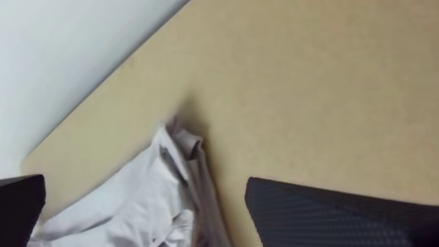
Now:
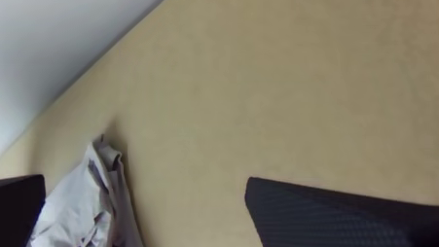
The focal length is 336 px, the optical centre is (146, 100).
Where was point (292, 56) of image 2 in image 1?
[342, 60]
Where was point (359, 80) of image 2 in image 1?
[413, 88]
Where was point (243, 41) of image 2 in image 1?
[289, 41]
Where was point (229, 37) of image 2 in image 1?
[272, 37]
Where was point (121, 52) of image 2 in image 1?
[152, 50]
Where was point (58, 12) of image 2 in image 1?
[82, 11]
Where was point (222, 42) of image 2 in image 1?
[265, 42]
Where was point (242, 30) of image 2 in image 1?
[287, 29]
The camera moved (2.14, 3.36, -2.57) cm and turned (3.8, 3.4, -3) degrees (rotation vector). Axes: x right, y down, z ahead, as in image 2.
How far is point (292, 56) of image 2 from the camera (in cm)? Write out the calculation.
In image 1: (342, 60)
Lens distortion: too large to triangulate
Depth by eye ≈ 30.4 cm
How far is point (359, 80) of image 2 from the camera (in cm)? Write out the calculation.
In image 1: (413, 88)
Lens distortion: too large to triangulate
Depth by eye ≈ 24.9 cm
